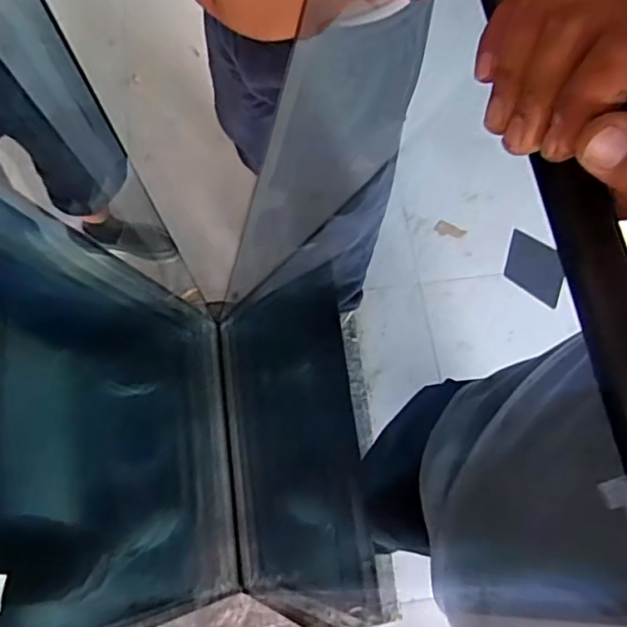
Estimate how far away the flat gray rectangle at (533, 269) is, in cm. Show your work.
Edge pixels: (515, 229), (555, 308)
Actual size ~ 4.9 cm
Size in the image = sqrt((555 - 515)**2 + (308 - 229)**2) = 89 px
Focal length ~ 580 px
Distance = focal length * actual size / size in the image = 580 * 4.9 / 89 = 31.9 cm
